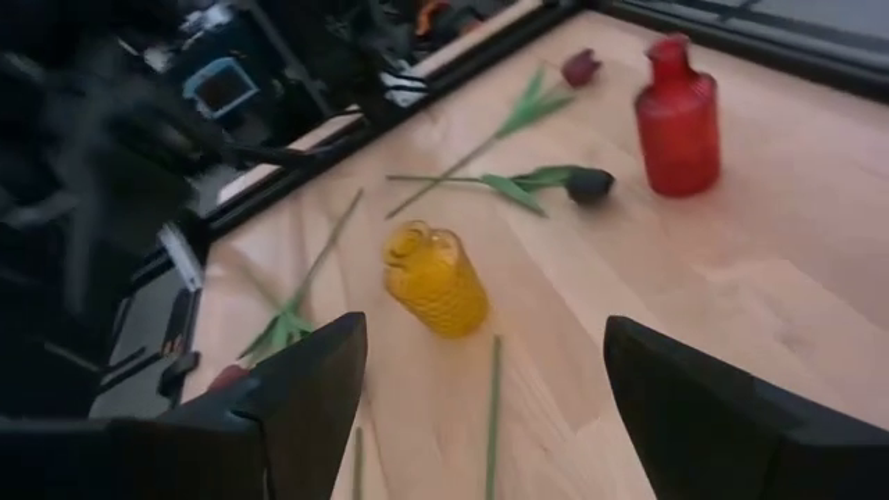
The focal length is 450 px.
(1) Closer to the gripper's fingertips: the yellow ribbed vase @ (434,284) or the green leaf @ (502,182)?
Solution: the yellow ribbed vase
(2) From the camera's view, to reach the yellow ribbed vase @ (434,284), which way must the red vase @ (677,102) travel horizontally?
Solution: left
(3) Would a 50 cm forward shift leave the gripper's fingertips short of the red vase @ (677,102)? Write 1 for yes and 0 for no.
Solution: 0
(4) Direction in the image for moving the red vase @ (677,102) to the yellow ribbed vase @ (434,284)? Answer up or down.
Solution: down
